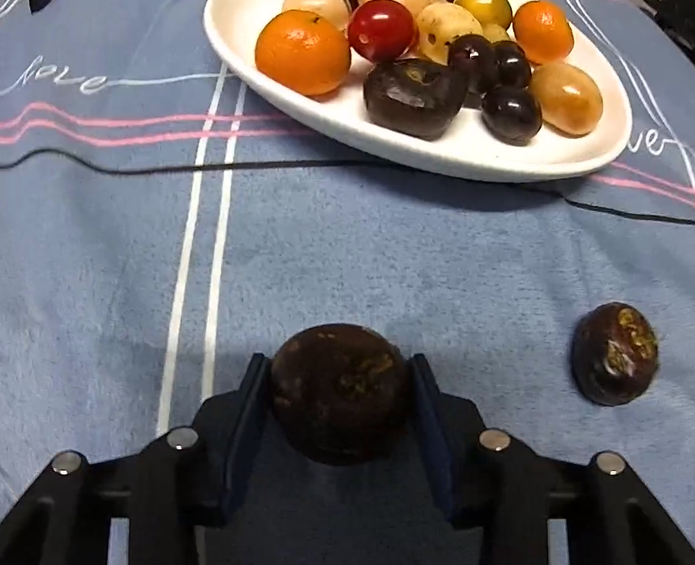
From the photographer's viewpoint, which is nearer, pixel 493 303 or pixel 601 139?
pixel 493 303

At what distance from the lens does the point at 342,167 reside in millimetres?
167

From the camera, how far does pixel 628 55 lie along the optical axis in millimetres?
257

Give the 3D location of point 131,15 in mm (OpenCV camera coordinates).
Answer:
(-159, -194, 215)

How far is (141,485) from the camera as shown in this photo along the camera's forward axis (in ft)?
0.203

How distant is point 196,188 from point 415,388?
0.117m

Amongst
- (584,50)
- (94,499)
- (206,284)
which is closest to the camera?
(94,499)

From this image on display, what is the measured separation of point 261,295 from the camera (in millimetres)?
141

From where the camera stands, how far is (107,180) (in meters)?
0.152

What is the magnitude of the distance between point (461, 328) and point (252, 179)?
0.337 ft

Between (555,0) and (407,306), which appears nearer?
(407,306)

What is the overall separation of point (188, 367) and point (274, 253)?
0.053 m

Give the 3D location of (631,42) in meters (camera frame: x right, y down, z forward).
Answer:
(0.291, -0.236, 0.273)

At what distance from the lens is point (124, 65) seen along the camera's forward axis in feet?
0.626

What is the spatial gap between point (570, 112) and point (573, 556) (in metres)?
0.199

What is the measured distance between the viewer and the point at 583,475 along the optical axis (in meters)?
0.070

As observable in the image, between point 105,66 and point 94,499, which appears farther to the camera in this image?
point 105,66

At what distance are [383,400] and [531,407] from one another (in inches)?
2.49

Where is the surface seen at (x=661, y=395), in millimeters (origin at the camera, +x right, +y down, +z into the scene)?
(139, 52, 132)

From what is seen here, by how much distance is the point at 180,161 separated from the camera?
0.526 ft

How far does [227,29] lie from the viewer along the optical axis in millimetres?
172

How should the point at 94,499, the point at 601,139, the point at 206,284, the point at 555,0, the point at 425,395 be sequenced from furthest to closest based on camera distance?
the point at 555,0 → the point at 601,139 → the point at 206,284 → the point at 425,395 → the point at 94,499

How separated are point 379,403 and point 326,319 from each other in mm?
43
